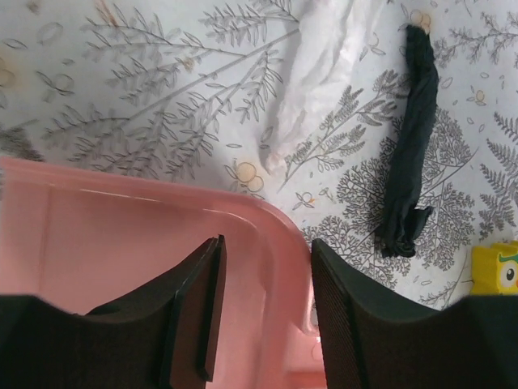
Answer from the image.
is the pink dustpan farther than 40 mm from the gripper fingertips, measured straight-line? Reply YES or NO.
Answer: YES
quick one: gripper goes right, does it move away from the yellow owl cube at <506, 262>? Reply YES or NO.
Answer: NO
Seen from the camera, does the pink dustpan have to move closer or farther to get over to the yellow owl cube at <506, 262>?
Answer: farther
